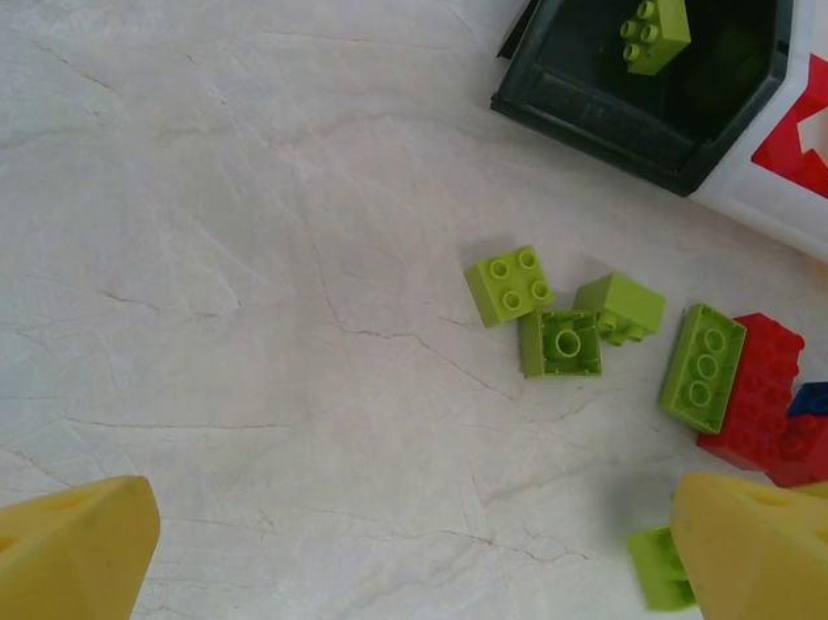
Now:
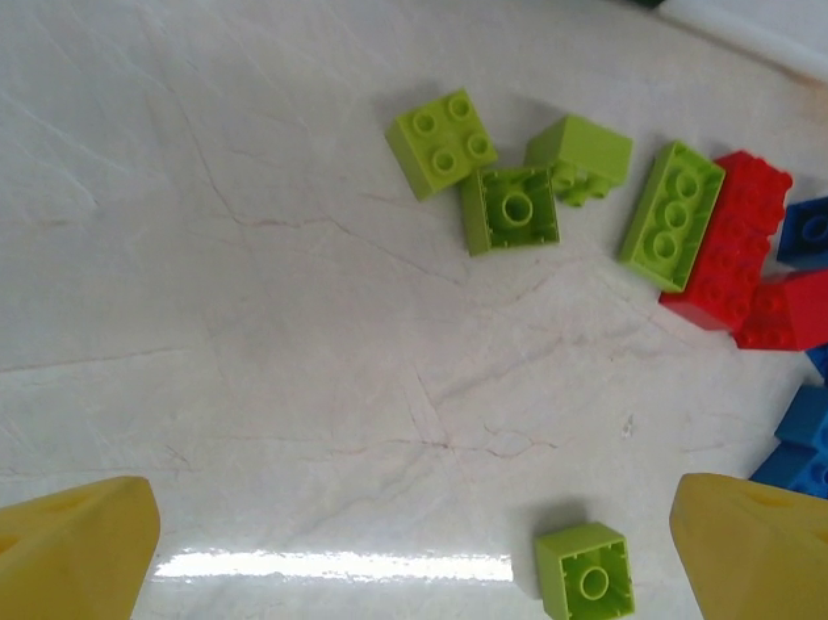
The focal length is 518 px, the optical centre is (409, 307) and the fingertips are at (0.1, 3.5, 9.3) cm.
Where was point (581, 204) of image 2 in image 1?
[620, 344]
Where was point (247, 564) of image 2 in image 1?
out of view
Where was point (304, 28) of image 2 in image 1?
[410, 187]
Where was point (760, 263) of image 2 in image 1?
[784, 412]
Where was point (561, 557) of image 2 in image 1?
out of view
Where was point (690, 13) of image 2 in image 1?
[715, 202]
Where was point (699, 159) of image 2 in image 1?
[723, 318]
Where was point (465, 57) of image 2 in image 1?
[533, 218]
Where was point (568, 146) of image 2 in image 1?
[612, 297]
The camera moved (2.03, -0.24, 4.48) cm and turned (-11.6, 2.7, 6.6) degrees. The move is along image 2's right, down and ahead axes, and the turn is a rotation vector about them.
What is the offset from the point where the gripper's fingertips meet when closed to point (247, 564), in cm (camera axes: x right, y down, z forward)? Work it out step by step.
In image 1: out of view, so can't triangulate
Estimated depth ≈ 19.0 cm
Right of the camera = (x - centre x) * depth / focal length = (247 - 409) * 19.0 / 518 = -5.9 cm
Down from the camera = (y - centre y) * depth / focal length = (564 - 307) * 19.0 / 518 = 9.4 cm
Offset = (right, down, depth) - fingertips = (-5.9, 9.4, 19.0) - (0.1, 3.5, 9.3) = (-6.0, 5.9, 9.7) cm
Would the fingertips close on that exact spot? no
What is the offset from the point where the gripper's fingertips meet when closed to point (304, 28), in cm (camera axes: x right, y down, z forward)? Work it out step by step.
In image 1: (410, 187)
Lens distortion: small
With the camera's turn undone = (410, 187) rotated by (11.6, -2.7, -6.6) degrees = (364, 71)
Shift in x = 364 - 304 = 60 px
Pixels from centre = 364 - 409 = -45 px
Depth = (focal length * move right - pixels from centre * move ahead) / shift = (518 * 2.03 - (-45) * 4.48) / 60 = (1051.54 - (-201.6)) / 60 = 1253.14 / 60 = 20.9 cm
Right of the camera ≈ -4.3 cm
Down from the camera ≈ -11.5 cm
Offset = (right, down, depth) - fingertips = (-4.3, -11.5, 20.9) - (0.1, 3.5, 9.3) = (-4.4, -15.0, 11.6) cm
Would the fingertips close on that exact spot? no
